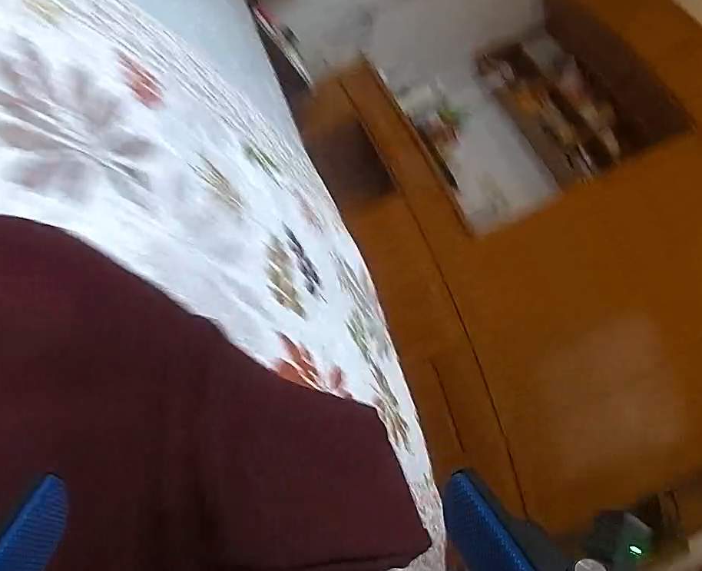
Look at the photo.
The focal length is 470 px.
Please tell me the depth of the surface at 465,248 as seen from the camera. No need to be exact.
about 1.7 m
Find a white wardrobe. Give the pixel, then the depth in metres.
not visible
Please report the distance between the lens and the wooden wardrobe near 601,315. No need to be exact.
about 1.5 m
